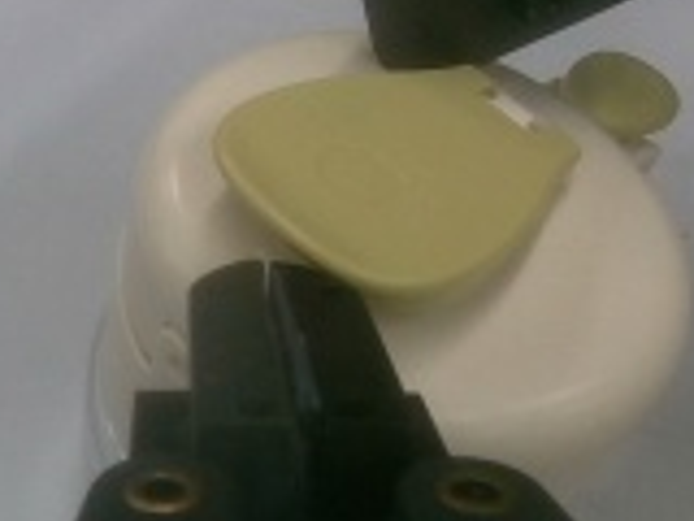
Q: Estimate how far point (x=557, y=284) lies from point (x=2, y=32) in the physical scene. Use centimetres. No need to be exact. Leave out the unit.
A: 24
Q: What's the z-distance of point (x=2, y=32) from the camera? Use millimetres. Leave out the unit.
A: 305
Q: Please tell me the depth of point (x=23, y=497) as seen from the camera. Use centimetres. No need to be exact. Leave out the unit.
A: 20
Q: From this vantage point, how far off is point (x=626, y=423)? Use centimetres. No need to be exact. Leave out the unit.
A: 12
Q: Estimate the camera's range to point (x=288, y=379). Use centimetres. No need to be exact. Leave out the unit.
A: 8
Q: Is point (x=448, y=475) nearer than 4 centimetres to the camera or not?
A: no
